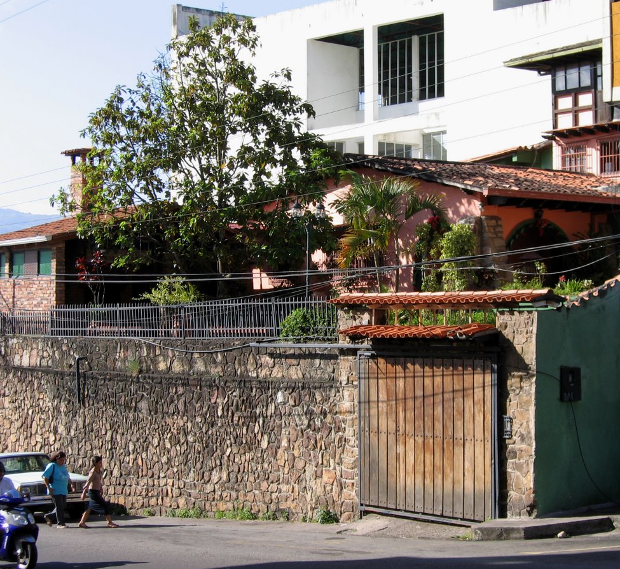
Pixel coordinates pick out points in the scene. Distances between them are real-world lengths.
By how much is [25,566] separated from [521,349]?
291 inches

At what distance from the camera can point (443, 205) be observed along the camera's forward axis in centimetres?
2097

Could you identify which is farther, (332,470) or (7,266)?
(7,266)

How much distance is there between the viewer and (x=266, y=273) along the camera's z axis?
23.2 m

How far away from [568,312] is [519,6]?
86.5ft

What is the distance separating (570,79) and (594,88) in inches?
43.3

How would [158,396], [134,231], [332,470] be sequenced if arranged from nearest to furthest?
1. [332,470]
2. [158,396]
3. [134,231]

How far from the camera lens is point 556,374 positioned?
13.0m

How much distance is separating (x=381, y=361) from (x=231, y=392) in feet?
14.3

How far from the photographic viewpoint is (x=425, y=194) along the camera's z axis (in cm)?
2138

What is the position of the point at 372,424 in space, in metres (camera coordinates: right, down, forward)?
(1.04, 2.35, 14.64)

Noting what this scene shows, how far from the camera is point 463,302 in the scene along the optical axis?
42.9 feet

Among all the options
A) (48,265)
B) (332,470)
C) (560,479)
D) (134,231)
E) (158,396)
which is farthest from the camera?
(48,265)

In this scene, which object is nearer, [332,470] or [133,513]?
[332,470]

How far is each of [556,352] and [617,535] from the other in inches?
105

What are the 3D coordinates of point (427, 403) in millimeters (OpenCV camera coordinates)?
(1846, 1871, 13722)

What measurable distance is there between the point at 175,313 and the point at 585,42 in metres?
15.4

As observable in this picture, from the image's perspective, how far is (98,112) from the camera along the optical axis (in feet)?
73.8

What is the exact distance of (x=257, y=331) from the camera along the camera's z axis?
1754cm

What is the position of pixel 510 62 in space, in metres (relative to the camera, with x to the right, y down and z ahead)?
(6.39, -7.07, 27.84)

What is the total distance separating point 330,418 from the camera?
15.7 meters

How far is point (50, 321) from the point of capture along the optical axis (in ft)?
76.1
